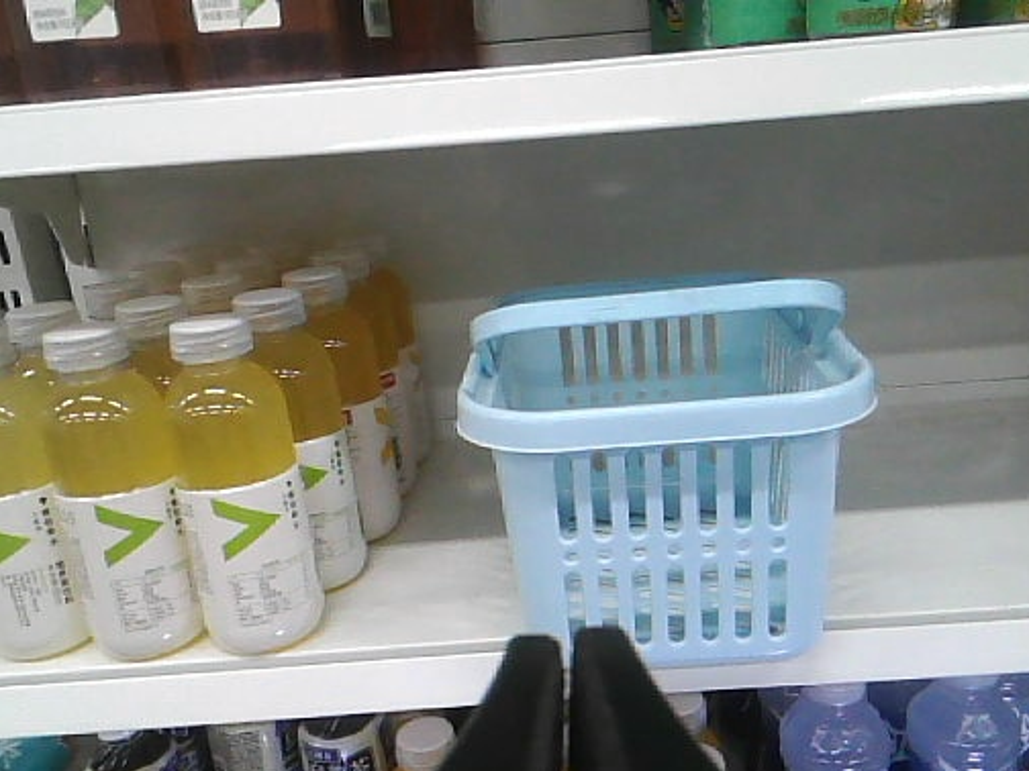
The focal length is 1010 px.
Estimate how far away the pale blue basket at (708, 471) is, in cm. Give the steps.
True size: about 15.8 cm
Edges: (497, 471), (834, 471)
Size in the image = 834 - 497 = 337 px
Depth = focal length * true size / size in the image = 1010 * 15.8 / 337 = 47.4 cm
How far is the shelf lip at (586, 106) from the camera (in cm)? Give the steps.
True size: about 3.1 cm
Edges: (583, 62), (589, 135)
Size in the image = sqrt((589 - 583)^2 + (135 - 62)^2) = 73 px
Depth = focal length * true size / size in the image = 1010 * 3.1 / 73 = 42.9 cm
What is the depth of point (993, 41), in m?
0.440
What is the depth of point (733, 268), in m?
0.835
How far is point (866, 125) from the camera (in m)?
0.789
